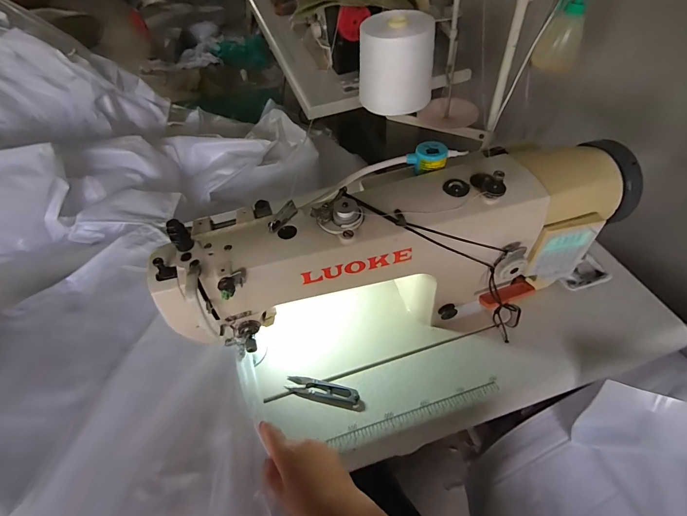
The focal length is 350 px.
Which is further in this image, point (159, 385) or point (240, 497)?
point (159, 385)

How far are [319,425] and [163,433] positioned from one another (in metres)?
0.197

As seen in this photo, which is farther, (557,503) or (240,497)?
(557,503)

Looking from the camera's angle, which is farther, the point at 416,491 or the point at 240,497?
the point at 416,491

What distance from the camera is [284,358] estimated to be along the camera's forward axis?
523 mm

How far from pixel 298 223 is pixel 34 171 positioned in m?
0.663

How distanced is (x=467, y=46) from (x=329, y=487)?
1.356 m

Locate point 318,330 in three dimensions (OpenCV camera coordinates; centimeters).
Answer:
(-3.8, 11.0, 53.9)

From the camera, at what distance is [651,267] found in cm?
106.7

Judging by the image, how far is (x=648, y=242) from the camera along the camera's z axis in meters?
1.066

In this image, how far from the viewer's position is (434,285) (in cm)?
47.6

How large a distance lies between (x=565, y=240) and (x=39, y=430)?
733 millimetres

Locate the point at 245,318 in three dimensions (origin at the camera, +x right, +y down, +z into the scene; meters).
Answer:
(-0.114, 0.071, 0.414)

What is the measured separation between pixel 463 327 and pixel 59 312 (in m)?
0.651

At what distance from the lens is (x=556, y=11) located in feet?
1.857

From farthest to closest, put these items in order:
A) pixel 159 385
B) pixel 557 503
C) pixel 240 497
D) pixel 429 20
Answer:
1. pixel 429 20
2. pixel 557 503
3. pixel 159 385
4. pixel 240 497

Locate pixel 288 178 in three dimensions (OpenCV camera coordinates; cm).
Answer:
(-15.9, -22.9, 103.0)

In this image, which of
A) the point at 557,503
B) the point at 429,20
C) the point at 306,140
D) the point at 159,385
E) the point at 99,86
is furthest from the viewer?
the point at 99,86

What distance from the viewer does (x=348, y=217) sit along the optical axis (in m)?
0.385

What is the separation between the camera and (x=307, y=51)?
1.247 metres

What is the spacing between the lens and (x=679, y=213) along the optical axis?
96.9cm

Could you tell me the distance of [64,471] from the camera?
15.92 inches

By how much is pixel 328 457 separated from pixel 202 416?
0.191 m
